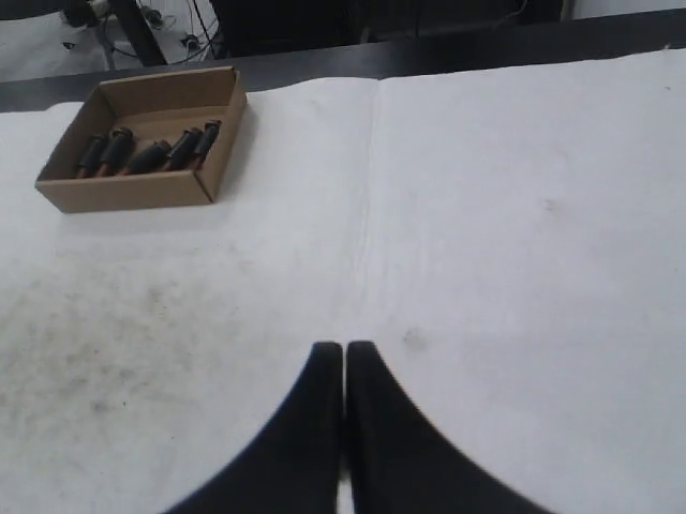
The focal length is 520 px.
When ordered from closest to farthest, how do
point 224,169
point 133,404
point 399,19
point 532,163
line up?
point 133,404 → point 532,163 → point 224,169 → point 399,19

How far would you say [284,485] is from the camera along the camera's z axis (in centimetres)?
6.5

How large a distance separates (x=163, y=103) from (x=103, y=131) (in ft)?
0.222

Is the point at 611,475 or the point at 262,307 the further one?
the point at 262,307

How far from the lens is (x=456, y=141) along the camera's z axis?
0.455 meters

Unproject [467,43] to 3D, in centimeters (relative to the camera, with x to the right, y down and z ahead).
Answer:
(12.8, -19.7, 54.5)

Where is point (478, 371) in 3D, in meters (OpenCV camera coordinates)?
(0.083, 0.084, 0.322)

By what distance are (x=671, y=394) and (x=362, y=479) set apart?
28.6 cm

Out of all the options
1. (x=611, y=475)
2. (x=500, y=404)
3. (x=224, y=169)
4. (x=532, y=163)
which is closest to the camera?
(x=611, y=475)

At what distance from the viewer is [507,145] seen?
441 mm

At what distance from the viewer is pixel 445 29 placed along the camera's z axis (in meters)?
1.823

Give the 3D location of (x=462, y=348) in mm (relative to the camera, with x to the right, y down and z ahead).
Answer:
(76, 73, 334)

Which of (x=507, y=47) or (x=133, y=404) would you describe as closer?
(x=133, y=404)

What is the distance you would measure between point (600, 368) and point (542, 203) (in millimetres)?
132

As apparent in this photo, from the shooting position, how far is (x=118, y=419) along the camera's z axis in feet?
1.140

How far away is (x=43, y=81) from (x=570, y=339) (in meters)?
0.659

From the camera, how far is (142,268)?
1.410 ft

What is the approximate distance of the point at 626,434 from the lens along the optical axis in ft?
0.936

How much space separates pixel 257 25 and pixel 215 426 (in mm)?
1680

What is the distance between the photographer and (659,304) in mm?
328

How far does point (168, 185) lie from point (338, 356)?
0.375m

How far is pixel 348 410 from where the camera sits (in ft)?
0.322
